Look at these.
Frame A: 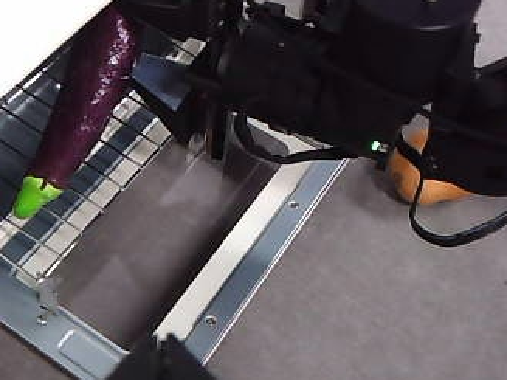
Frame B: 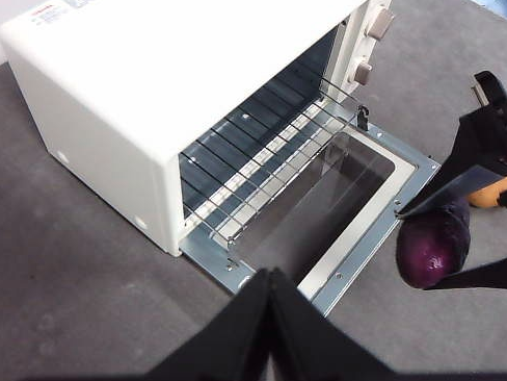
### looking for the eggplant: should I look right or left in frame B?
Right.

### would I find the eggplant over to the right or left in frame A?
Left.

